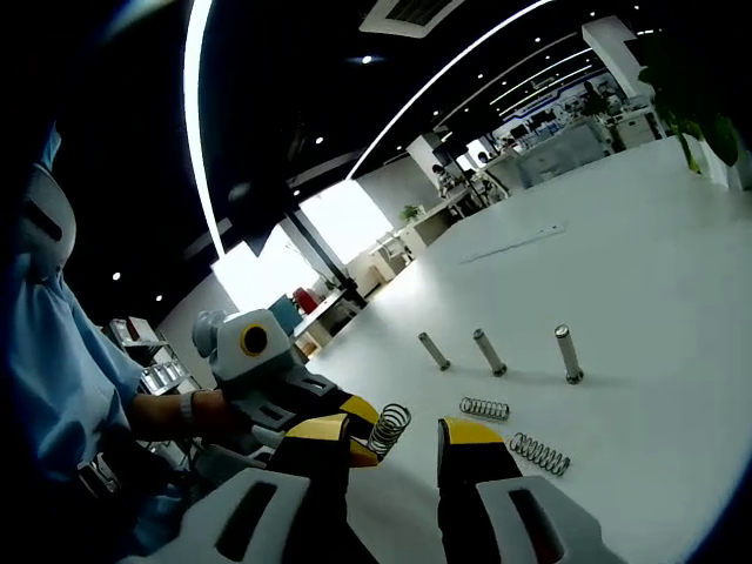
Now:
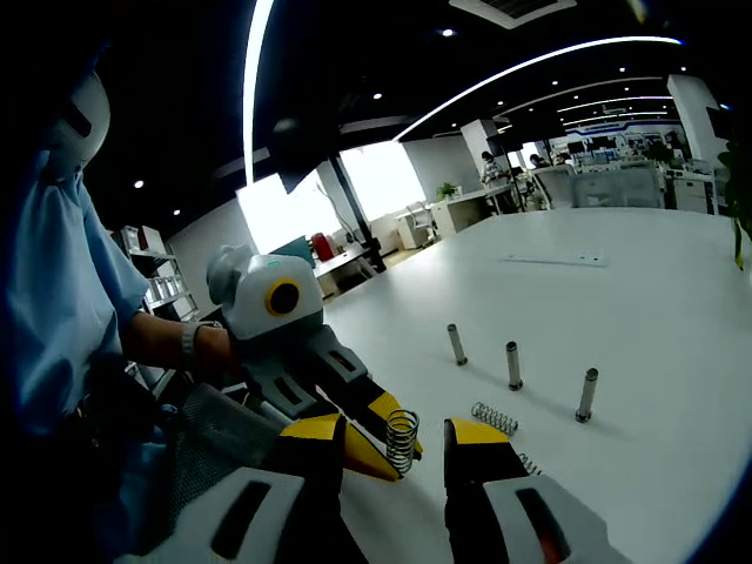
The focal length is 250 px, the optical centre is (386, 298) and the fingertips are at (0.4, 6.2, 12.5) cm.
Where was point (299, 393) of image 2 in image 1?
[280, 412]
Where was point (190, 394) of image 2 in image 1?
[201, 455]
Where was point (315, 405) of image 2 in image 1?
[295, 418]
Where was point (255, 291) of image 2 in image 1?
[230, 339]
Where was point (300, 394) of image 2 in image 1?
[281, 412]
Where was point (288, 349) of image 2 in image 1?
[267, 384]
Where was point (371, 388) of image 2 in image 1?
[342, 395]
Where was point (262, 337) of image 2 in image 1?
[244, 376]
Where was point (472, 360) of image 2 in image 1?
[455, 361]
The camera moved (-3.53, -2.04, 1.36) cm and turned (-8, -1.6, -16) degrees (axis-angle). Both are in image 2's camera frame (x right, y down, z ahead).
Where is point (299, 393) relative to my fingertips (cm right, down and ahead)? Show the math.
Match in image 1: (280, 412)
Lens distortion: too large to triangulate
Estimated depth: about 14.8 cm
Right of the camera: about -5.7 cm
Down from the camera: about 6.2 cm
Offset = (right, down, depth) - fingertips = (-5.7, 6.2, 14.8) - (0.4, 6.2, 12.5) = (-6.1, 0.0, 2.3) cm
Between the fingers? no
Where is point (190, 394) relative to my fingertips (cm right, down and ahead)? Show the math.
Match in image 1: (201, 455)
Lens distortion: too large to triangulate
Estimated depth: about 20.8 cm
Right of the camera: about -22.8 cm
Down from the camera: about 11.1 cm
Offset = (right, down, depth) - fingertips = (-22.8, 11.1, 20.8) - (0.4, 6.2, 12.5) = (-23.2, 4.9, 8.3) cm
Between the fingers? no
